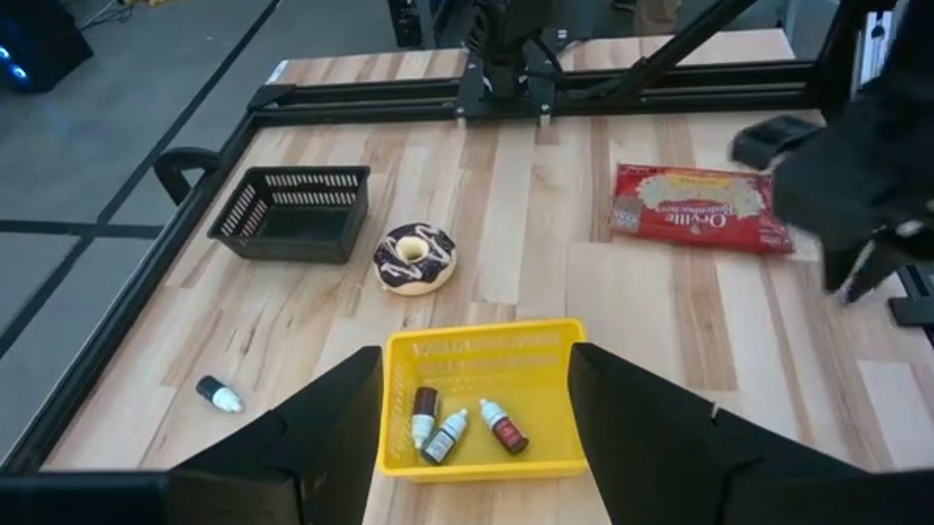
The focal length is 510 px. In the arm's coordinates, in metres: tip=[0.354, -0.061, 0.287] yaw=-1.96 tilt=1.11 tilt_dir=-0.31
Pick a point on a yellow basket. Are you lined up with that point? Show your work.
Yellow basket: at (483, 400)
Where the gripper would land, going straight down: below the picture
Gap right in the picture ≈ -0.018 m
Gap up in the picture ≈ 0.149 m
Picture right, in the arm's axes = (cos(yaw), sin(yaw)) = (cos(-1.96), sin(-1.96)) = (-0.379, -0.925)
Picture up, in the arm's axes = (-sin(yaw), cos(yaw)) = (0.925, -0.379)
Move = gap right * picture right + gap up * picture up = -0.018 * (-0.379, -0.925) + 0.149 * (0.925, -0.379) = (0.145, -0.040) m
New position = tip + move = (0.354, -0.061) + (0.145, -0.040) = (0.499, -0.101) m
Distance to move = sqrt(0.145^2 + (-0.040)^2) = 0.150 m
Lined up (within 0.02 m)? 0.150 >= 0.02, so no
